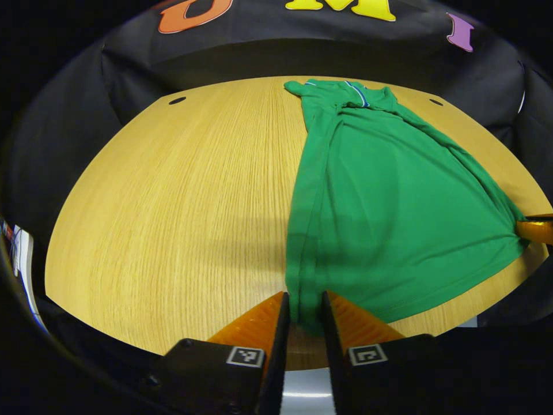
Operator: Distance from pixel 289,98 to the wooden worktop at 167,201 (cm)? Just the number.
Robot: 32.5
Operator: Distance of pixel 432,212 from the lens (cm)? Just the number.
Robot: 14.9
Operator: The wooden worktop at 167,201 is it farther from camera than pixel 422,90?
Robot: No
